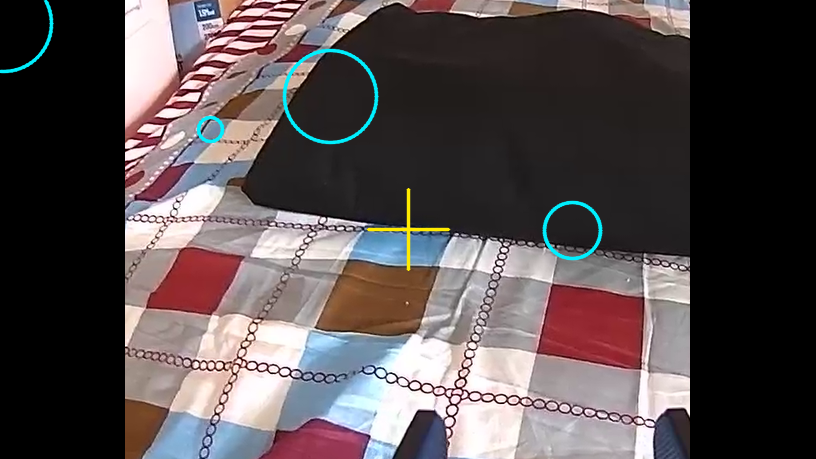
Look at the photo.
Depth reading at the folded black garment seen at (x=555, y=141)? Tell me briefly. Roughly 38.9 cm from the viewpoint.
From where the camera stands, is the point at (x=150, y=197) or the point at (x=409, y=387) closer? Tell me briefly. Going with the point at (x=409, y=387).
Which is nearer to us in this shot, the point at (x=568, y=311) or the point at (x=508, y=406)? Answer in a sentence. The point at (x=508, y=406) is closest.
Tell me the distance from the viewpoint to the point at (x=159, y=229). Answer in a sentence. It's about 45.4 cm away.
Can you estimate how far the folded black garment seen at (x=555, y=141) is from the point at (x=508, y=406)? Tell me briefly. 20.9 cm or so.
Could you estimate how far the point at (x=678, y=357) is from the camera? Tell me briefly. Approximately 30.6 cm.
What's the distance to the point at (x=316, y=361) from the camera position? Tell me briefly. 32.7 cm, roughly.
